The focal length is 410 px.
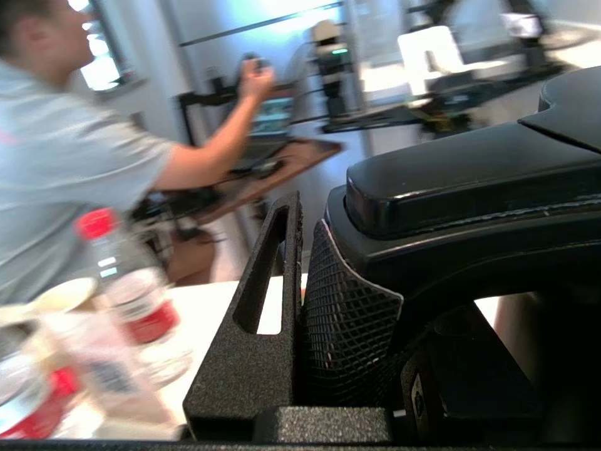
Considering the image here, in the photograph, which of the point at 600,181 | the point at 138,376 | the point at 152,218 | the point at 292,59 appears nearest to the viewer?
the point at 600,181

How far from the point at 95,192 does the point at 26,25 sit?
11.77 inches

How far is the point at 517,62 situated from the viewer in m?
1.276

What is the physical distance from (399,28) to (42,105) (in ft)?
4.031

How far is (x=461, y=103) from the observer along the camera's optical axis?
120.3 centimetres

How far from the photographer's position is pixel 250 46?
1.506 m

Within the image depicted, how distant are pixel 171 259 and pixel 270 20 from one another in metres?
0.906

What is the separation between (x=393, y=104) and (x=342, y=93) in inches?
8.76

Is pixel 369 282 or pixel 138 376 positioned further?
pixel 138 376

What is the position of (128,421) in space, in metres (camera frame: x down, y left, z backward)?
(0.206, 0.181, -0.422)

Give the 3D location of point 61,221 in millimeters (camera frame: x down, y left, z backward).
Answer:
(-8, 465, -787)

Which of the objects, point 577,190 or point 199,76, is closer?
point 577,190

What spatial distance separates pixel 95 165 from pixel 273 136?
2.497 feet

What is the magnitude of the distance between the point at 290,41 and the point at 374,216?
1550 mm

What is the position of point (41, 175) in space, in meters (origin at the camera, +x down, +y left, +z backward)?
(-0.089, 0.466, -0.730)

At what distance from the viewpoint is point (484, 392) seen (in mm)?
71

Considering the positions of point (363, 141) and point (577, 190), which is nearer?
point (577, 190)

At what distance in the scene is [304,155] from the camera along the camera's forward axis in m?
1.301

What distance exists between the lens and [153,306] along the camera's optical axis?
17.14 inches

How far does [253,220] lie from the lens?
151.4 centimetres

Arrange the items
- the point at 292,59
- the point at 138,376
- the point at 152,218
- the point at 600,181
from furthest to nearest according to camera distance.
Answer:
the point at 292,59, the point at 152,218, the point at 138,376, the point at 600,181

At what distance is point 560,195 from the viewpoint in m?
0.064

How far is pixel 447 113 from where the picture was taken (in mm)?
1216
